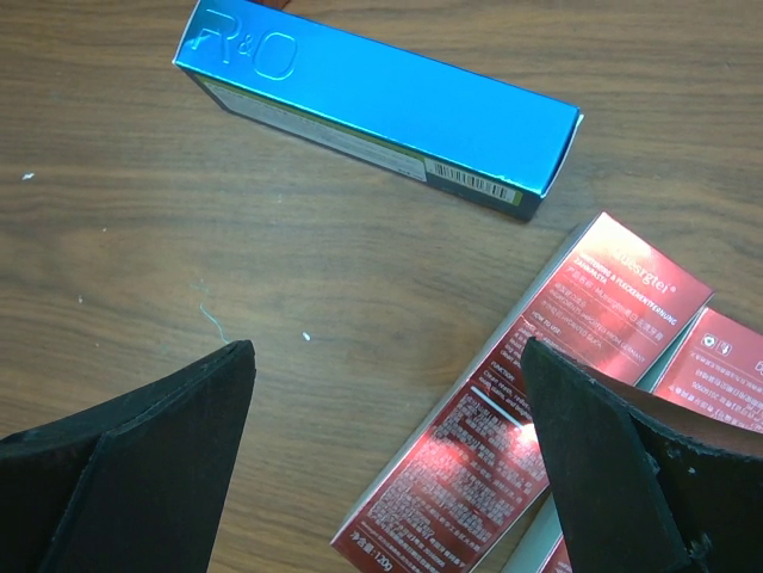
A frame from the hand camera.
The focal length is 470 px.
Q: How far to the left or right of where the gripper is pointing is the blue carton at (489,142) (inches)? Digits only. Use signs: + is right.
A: 1.7
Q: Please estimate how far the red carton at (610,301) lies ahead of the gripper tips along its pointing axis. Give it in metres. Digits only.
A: 0.040
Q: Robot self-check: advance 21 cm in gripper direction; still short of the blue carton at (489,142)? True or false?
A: False.
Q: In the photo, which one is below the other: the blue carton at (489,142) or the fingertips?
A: The fingertips.
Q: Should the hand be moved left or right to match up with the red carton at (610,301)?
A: right
